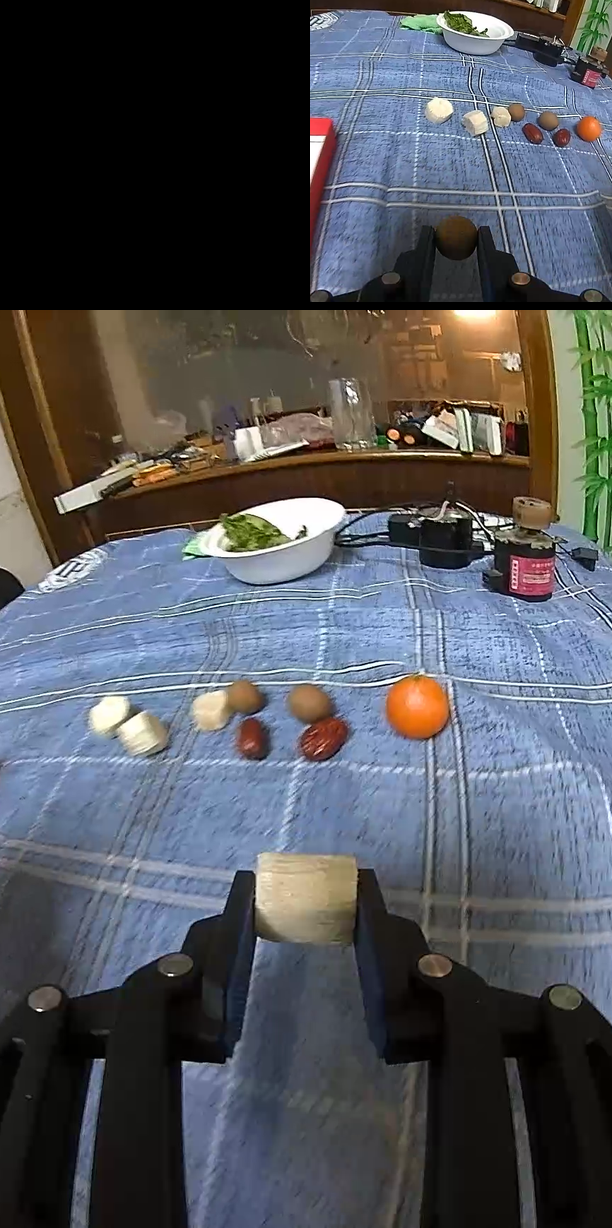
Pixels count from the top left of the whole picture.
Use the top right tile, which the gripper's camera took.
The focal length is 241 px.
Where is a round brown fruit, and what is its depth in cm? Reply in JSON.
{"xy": [455, 237], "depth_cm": 11.2}
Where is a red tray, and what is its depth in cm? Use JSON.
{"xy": [310, 188], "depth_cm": 13.9}
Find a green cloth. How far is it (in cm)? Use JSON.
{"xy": [419, 23], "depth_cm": 44.7}
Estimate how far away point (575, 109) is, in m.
0.322
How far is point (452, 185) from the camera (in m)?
0.191
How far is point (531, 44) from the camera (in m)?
0.431
